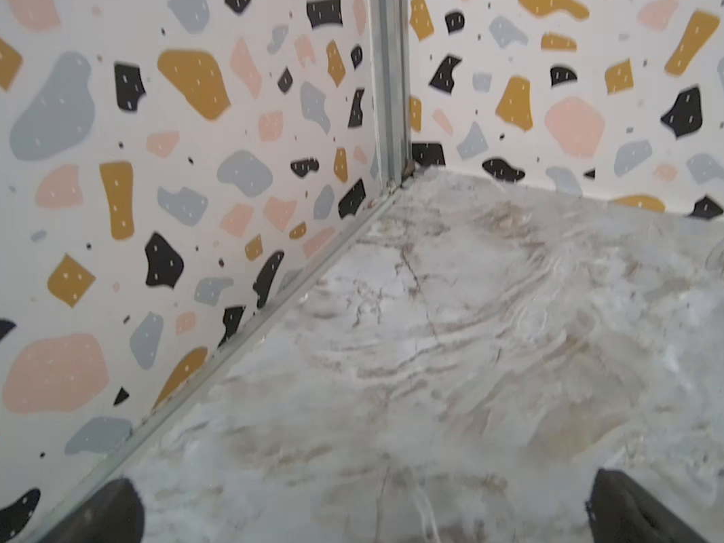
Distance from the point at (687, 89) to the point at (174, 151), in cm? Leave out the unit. 43.8
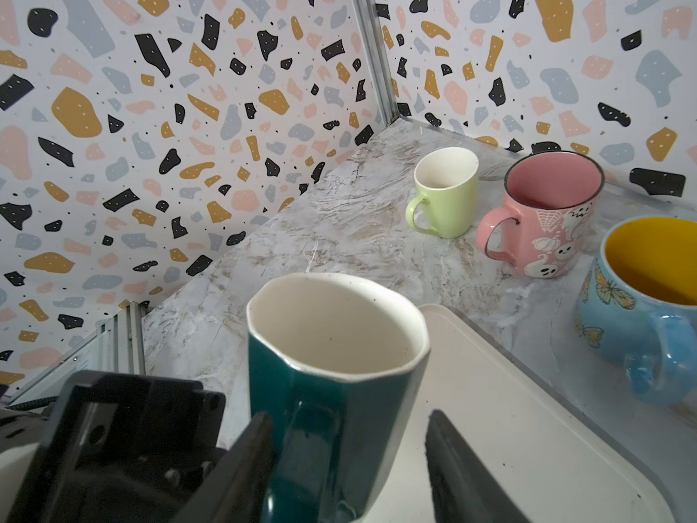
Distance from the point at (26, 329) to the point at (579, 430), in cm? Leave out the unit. 87.3
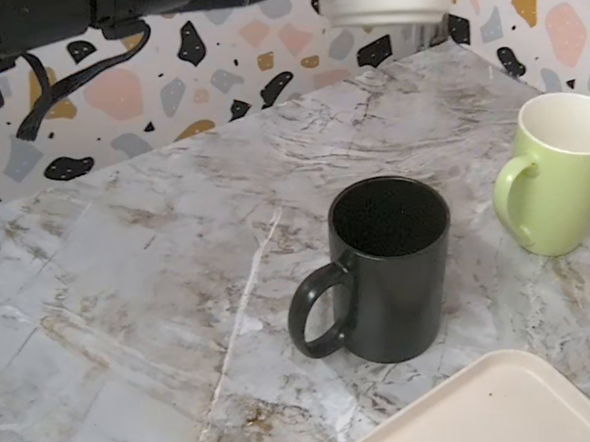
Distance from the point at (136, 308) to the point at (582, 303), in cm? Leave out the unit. 34.8
